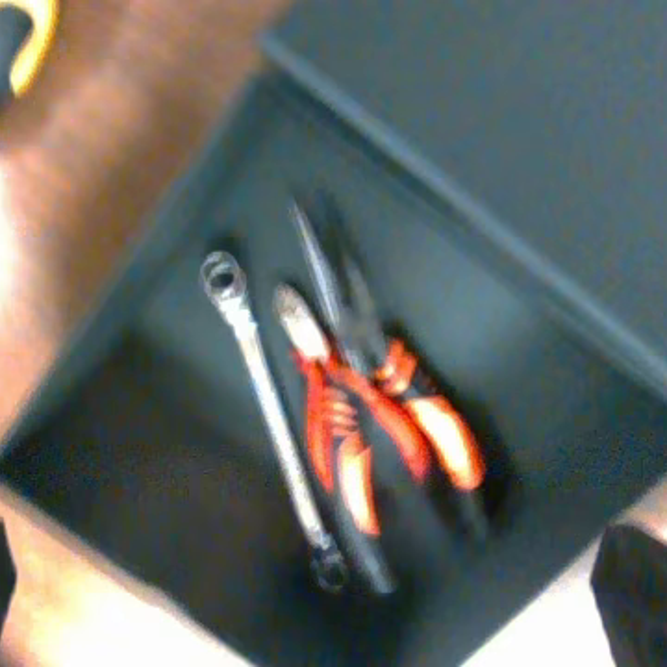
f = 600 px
alignment offset from the gripper axis to the handle at (4, 28):
12 centimeters left, 8 centimeters up.
the pliers fingertip range:
18 centimeters.
Euclidean distance to the spanner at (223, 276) from fingertips:
19 centimeters.
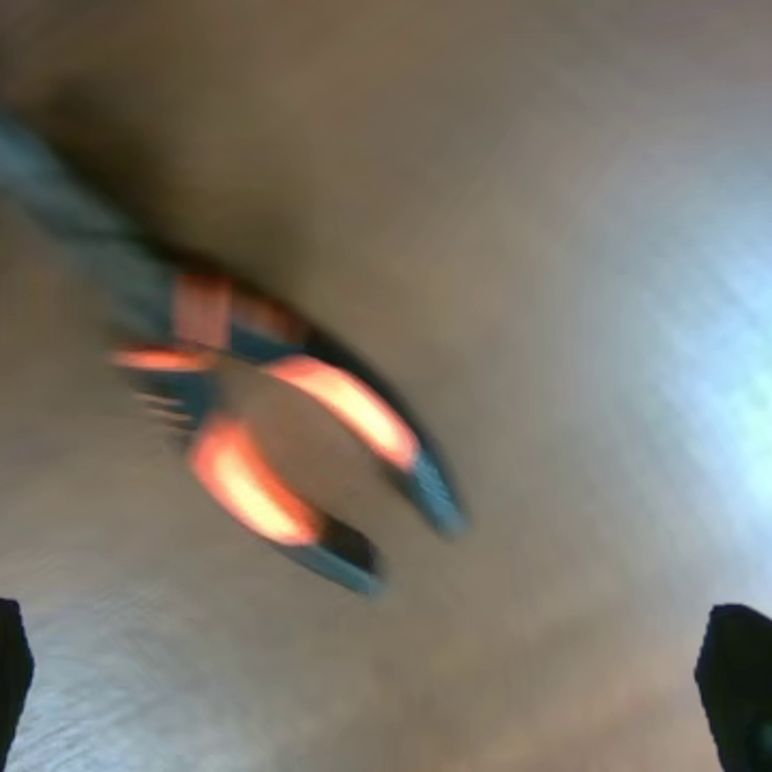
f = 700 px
alignment offset from the gripper axis to the pliers:
4 centimeters left, 2 centimeters up.
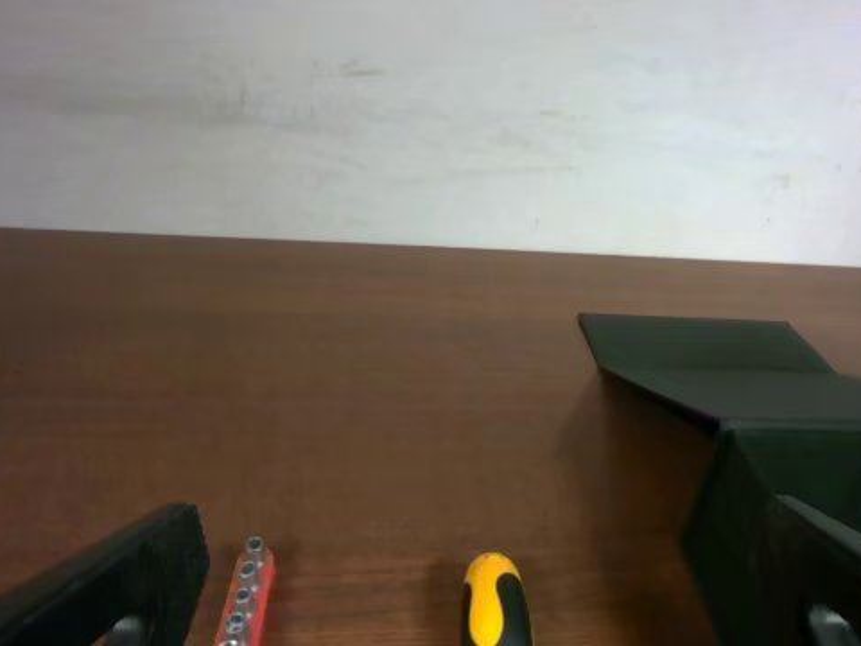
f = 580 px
alignment offset from the gripper axis to the screwdriver at (495, 612):
0 centimeters right, 14 centimeters down.
